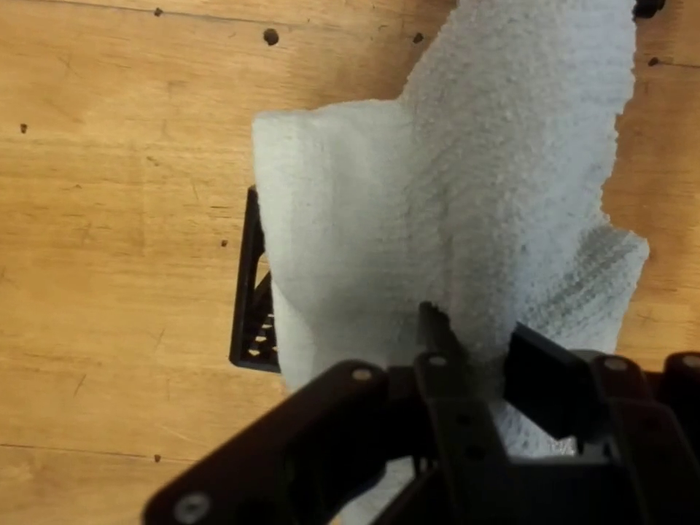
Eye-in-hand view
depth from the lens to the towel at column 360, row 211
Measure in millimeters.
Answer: 168
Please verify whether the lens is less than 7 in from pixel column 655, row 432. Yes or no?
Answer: Yes
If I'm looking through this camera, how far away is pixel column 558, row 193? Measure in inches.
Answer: 5.7
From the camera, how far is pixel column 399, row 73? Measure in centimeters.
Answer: 33.3
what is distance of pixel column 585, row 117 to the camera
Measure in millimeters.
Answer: 142
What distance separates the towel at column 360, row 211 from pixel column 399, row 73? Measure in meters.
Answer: 0.196
